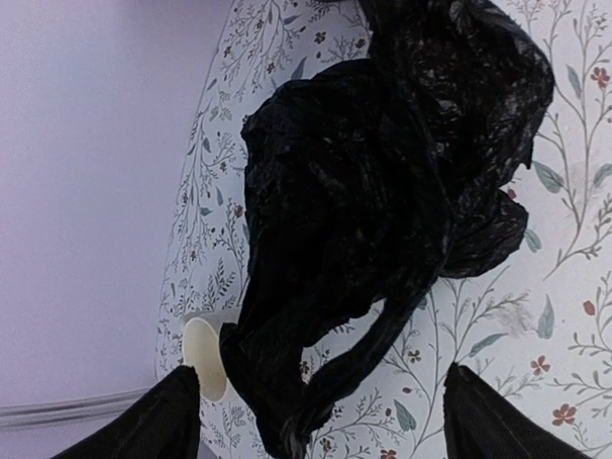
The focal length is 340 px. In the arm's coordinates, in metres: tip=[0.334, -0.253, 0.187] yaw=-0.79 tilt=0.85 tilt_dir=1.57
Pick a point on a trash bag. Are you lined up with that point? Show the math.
Trash bag: pixel (382, 158)
Spot straight below the gripper: (475, 301)
Offset right in the image ≈ -0.023 m
Offset up in the image ≈ 0.089 m
Image right, in the arm's axes = (cos(yaw), sin(yaw)) = (cos(-0.79), sin(-0.79)) = (0.704, -0.710)
Image up, in the arm's axes = (-sin(yaw), cos(yaw)) = (0.710, 0.704)
Move = offset right × image right + offset up × image up = -0.023 × (0.704, -0.710) + 0.089 × (0.710, 0.704) = (0.047, 0.079) m
New position = tip + move = (0.334, -0.253) + (0.047, 0.079) = (0.381, -0.174) m
Distance to move = √(0.047² + 0.079²) = 0.092 m
Lined up (within 0.02 m)? 0.092 ≥ 0.02, so no
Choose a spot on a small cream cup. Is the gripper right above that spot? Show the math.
Small cream cup: pixel (200, 327)
Spot straight below the gripper: (475, 301)
Offset right in the image ≈ -0.256 m
Offset up in the image ≈ -0.043 m
Image right, in the arm's axes = (cos(yaw), sin(yaw)) = (cos(-0.79), sin(-0.79)) = (0.704, -0.710)
Image up, in the arm's axes = (-sin(yaw), cos(yaw)) = (0.710, 0.704)
Move = offset right × image right + offset up × image up = -0.256 × (0.704, -0.710) + (-0.043) × (0.710, 0.704) = (-0.211, 0.151) m
New position = tip + move = (0.334, -0.253) + (-0.211, 0.151) = (0.123, -0.102) m
Distance to move = √((-0.211)² + 0.151²) = 0.259 m
Lined up (within 0.02 m)? 0.259 ≥ 0.02, so no
